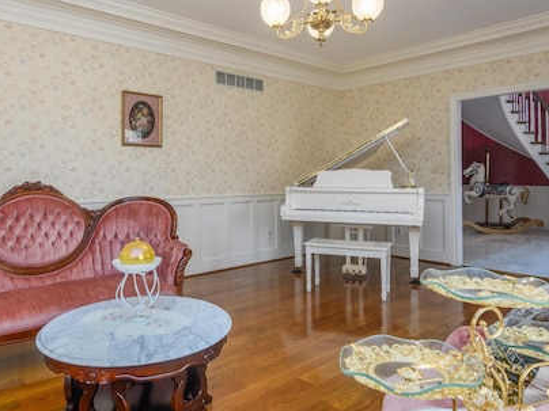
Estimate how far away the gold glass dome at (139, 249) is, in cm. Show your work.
Edges: (118, 255), (155, 255)
Actual span ≈ 18.4 cm
Apparent span = 155 - 118 = 37 px
Focal length ≈ 410 px
Distance = focal length · actual span / apparent span = 410 · 18.4 / 37 = 203.9 cm
